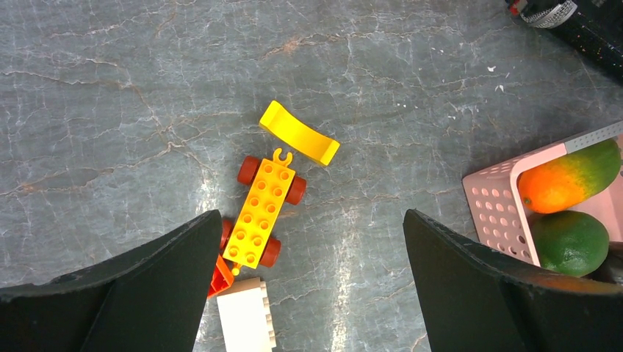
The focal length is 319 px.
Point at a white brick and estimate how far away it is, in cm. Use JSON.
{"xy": [245, 319], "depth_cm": 27.8}
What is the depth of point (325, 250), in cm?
32.5
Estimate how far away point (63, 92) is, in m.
0.278
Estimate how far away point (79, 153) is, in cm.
28.1
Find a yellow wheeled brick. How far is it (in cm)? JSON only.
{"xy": [265, 206], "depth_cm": 28.5}
